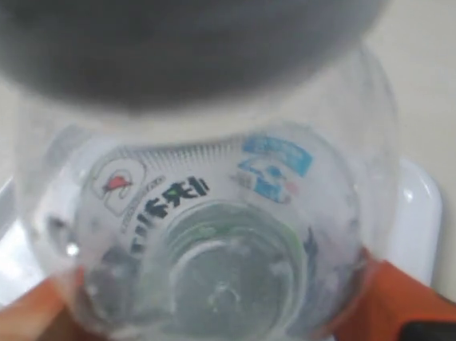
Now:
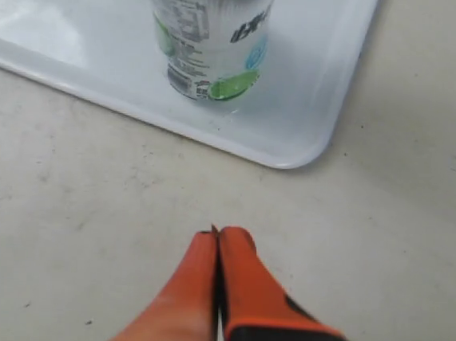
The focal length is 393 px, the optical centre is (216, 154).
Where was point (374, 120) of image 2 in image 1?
out of view
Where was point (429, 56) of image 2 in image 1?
out of view
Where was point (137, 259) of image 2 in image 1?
out of view
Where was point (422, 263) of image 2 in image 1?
out of view
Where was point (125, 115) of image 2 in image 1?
out of view
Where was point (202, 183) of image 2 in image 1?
out of view
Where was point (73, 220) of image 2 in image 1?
out of view
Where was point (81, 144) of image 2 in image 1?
out of view
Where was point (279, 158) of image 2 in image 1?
out of view
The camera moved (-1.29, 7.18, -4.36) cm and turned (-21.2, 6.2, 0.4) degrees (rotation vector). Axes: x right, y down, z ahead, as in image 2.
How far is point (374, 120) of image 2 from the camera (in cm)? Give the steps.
Same point in image 1: out of view, so can't triangulate
Depth: about 25.7 cm
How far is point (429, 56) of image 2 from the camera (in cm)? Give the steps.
Same point in image 1: out of view, so can't triangulate
Depth: about 26.6 cm
